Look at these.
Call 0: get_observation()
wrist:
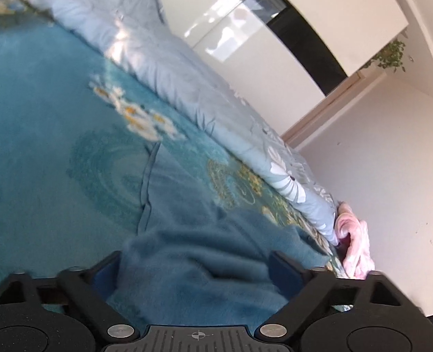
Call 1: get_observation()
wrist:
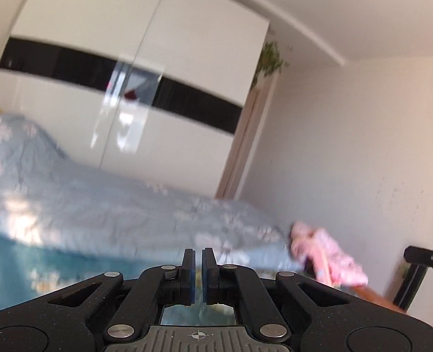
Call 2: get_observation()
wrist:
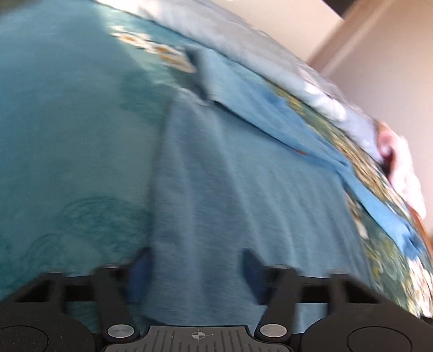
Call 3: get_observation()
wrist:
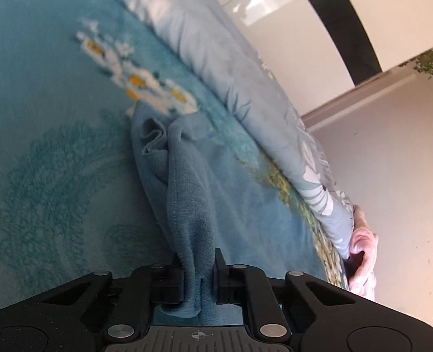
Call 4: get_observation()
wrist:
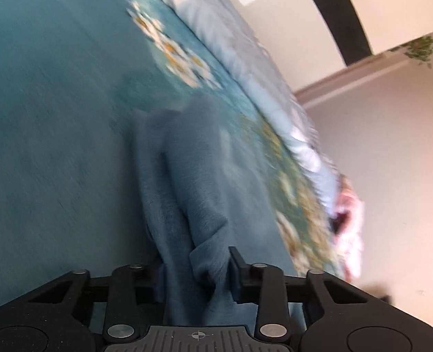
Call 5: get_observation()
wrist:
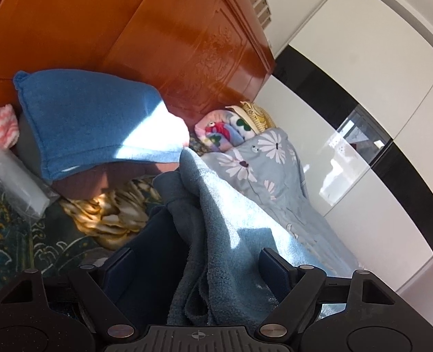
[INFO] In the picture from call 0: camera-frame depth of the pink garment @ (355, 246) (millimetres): 853
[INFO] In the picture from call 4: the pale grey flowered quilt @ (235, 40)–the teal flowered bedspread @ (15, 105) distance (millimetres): 565
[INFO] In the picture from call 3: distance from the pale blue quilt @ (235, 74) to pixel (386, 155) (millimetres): 2642
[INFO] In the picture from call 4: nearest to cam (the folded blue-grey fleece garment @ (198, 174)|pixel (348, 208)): folded blue-grey fleece garment @ (198, 174)
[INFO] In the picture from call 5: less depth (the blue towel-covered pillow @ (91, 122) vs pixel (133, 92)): blue towel-covered pillow @ (91, 122)
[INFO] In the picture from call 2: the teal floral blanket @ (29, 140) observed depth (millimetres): 153
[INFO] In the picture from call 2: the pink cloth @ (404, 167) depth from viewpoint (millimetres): 825
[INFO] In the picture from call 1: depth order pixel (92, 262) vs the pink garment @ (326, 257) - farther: pink garment @ (326, 257)
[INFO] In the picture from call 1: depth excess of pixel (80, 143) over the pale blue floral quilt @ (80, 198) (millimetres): 801
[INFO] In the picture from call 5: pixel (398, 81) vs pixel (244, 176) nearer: pixel (244, 176)
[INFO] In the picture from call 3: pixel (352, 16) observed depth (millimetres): 1349
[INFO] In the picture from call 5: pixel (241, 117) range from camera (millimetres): 1117
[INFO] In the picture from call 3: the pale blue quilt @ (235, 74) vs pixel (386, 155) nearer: pale blue quilt @ (235, 74)
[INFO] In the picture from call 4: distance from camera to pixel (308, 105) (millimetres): 3489
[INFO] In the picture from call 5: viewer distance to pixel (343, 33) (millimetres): 1593
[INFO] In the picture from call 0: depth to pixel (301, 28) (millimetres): 1651
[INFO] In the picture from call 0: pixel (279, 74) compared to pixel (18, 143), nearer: pixel (18, 143)
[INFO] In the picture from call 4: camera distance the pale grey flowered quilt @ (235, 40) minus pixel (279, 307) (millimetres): 501
